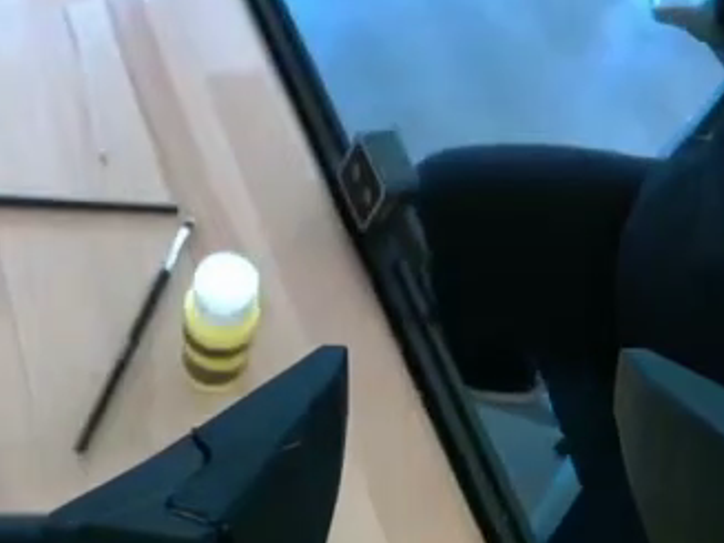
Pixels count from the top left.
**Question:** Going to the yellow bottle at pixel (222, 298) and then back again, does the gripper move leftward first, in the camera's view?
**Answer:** Yes

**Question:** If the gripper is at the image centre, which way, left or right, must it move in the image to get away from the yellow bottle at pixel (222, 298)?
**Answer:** Right

